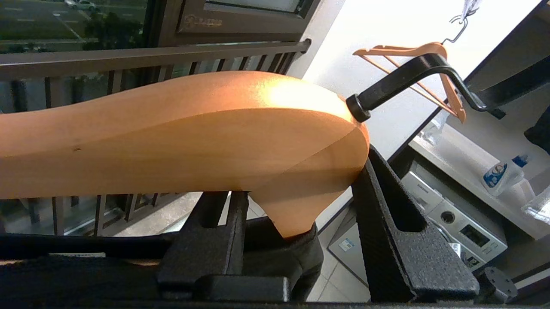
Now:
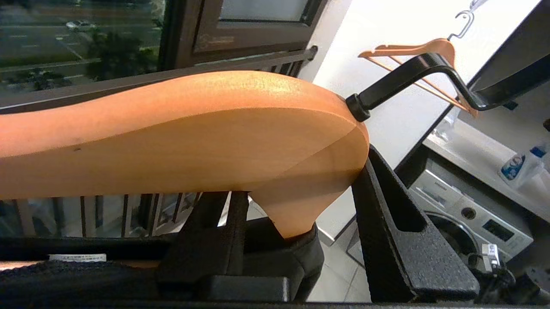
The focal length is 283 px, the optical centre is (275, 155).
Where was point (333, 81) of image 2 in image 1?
[325, 76]
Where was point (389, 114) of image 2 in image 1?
[377, 113]
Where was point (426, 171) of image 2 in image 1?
[410, 172]
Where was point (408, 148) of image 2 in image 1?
[394, 149]
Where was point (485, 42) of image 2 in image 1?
[475, 48]
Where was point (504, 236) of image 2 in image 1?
[480, 242]
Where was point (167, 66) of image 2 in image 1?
[150, 43]
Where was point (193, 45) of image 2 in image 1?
[177, 24]
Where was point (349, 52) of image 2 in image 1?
[343, 47]
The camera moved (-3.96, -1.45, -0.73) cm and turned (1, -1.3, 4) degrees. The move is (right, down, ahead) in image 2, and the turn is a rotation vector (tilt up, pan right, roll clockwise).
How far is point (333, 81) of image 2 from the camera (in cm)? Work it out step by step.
In image 1: (325, 76)
Lens distortion: small
Without the rotation = (325, 76) rotated by (-1, 1.3, -4) degrees = (326, 77)
Parallax in x = 326 − 333 = -7 px, too small to triangulate
Depth by eye ≈ 130.3 cm
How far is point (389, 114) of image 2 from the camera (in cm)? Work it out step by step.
In image 1: (377, 113)
Lens distortion: small
Without the rotation = (377, 113) rotated by (-1, 1.3, -4) degrees = (381, 110)
Parallax in x = 381 − 389 = -8 px, too small to triangulate
Depth by eye ≈ 127.5 cm
